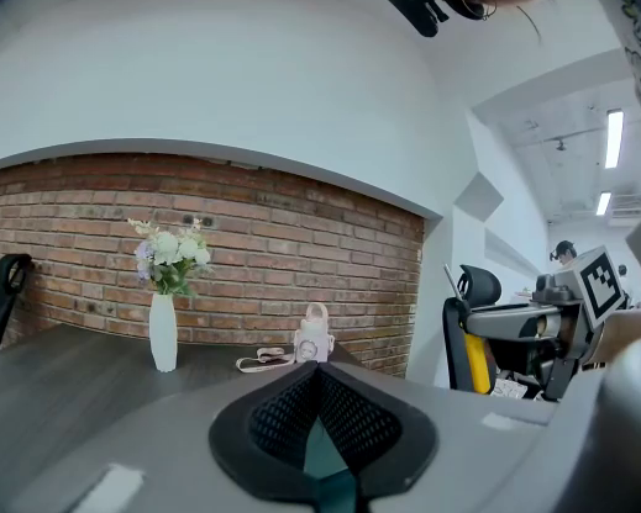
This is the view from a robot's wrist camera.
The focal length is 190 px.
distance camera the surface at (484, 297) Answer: The surface at (484, 297) lies at roughly 62.8 centimeters from the camera.
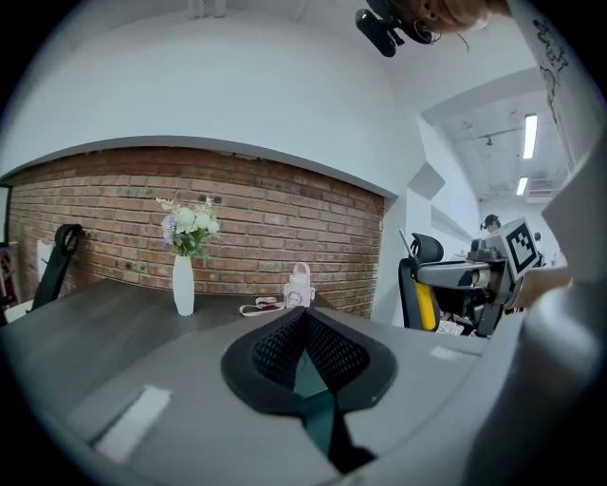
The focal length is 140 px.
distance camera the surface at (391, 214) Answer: The surface at (391, 214) lies at roughly 92.7 centimeters from the camera.
